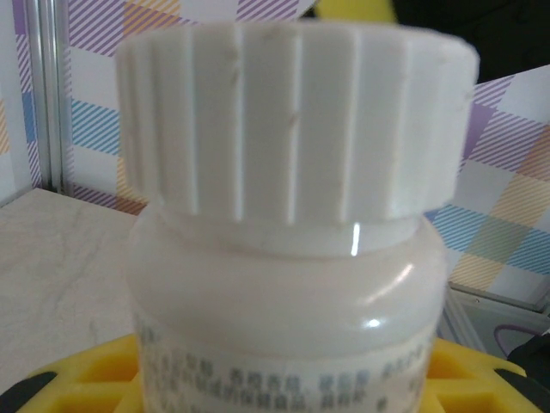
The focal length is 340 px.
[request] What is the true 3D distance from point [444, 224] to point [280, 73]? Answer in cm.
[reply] 68.3 centimeters
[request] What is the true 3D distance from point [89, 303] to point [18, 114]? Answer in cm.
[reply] 35.2 centimeters
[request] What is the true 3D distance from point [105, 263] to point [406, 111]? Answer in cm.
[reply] 53.8 centimeters
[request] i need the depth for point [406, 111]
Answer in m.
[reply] 0.041 meters
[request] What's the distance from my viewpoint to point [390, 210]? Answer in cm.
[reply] 4.5 centimeters
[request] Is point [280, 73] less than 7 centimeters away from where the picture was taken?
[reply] yes
